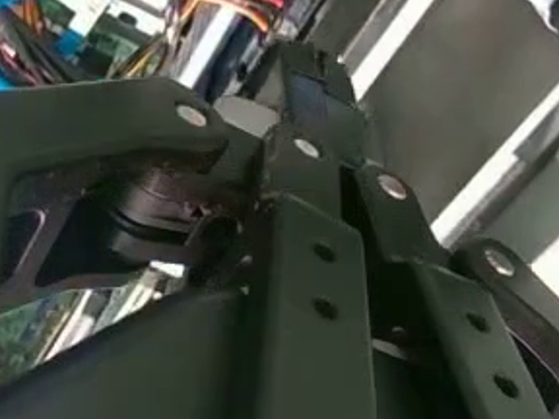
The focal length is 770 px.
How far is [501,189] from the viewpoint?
0.204 metres

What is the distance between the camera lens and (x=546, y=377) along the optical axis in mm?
110

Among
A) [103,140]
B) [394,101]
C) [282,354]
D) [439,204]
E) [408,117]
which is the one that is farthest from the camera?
[394,101]

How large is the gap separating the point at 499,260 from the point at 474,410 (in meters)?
0.044

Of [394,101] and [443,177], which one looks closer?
[443,177]

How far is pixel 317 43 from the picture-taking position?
0.199 metres

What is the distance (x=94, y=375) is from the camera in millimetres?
70

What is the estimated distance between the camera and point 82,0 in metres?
0.289

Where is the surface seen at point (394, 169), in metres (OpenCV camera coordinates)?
(0.046, -0.016, 0.308)

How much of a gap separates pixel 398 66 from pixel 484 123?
0.117m

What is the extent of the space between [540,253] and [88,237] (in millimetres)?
142

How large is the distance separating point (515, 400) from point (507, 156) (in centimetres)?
12.4

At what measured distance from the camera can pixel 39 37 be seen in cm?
28.9

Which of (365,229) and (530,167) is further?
(530,167)

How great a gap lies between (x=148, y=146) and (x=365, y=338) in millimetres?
39

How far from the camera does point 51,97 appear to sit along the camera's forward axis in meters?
0.097

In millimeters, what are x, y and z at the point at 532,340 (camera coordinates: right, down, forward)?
(35, 18, 112)

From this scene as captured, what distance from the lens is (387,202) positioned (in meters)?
0.123

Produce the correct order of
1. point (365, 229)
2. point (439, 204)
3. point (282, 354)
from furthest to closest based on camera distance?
point (439, 204), point (365, 229), point (282, 354)

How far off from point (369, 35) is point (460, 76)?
0.093 metres

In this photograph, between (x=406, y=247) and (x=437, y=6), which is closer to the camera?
(x=406, y=247)

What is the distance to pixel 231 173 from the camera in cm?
11.5

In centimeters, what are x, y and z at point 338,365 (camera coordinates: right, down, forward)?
(0.6, 1.5, 7.6)
